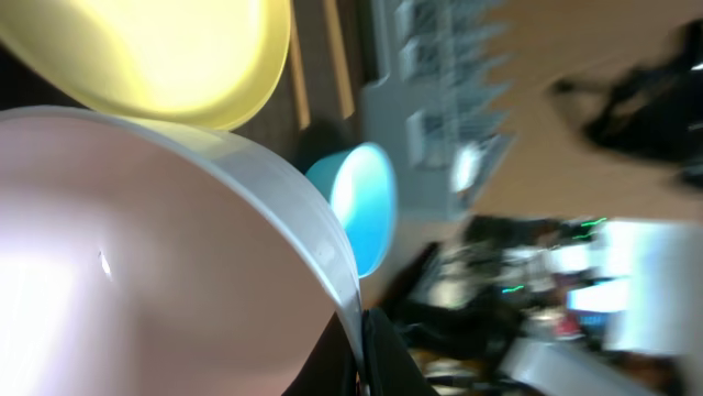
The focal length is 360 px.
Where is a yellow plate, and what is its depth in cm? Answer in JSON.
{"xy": [177, 61], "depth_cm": 21.1}
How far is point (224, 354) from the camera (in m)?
0.139
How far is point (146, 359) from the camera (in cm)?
13.2
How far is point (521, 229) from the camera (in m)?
2.587
